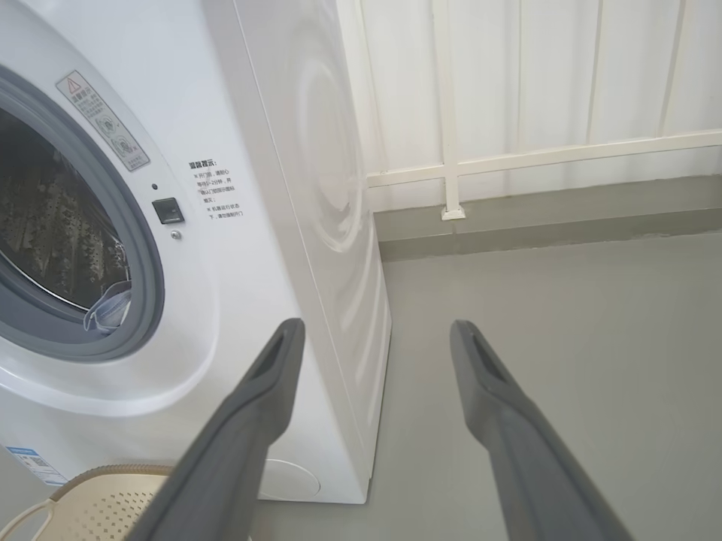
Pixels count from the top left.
[INFO] depth of the white panelled wall near (562, 75): 84.0 cm
[INFO] depth of the grey kerb near (600, 210): 92.1 cm
[INFO] depth of pixel (320, 154): 37.8 cm
[INFO] depth of pixel (404, 226): 102.8 cm
